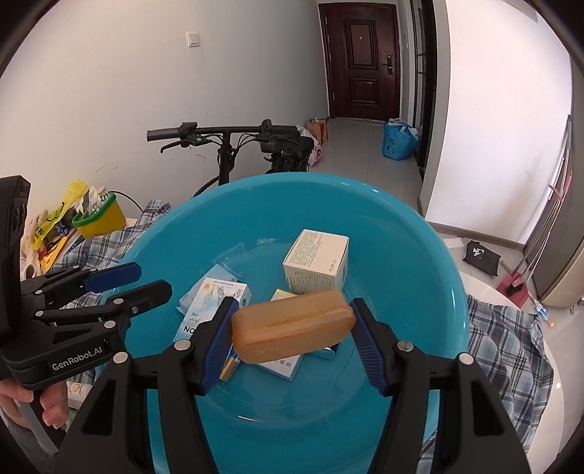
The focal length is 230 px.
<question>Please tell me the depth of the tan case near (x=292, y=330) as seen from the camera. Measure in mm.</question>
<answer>Roughly 93 mm from the viewpoint.</answer>
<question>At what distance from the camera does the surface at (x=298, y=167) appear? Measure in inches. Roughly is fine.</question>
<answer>I'd estimate 49 in.</answer>
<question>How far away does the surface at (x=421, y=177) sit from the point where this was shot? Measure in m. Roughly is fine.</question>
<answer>The camera is 1.83 m from the surface at (x=421, y=177).</answer>
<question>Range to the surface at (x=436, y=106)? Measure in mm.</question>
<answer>976 mm or so.</answer>
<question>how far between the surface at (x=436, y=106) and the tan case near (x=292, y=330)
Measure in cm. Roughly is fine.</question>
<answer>It's about 154 cm.</answer>
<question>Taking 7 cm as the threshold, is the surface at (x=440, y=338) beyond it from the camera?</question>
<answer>yes</answer>
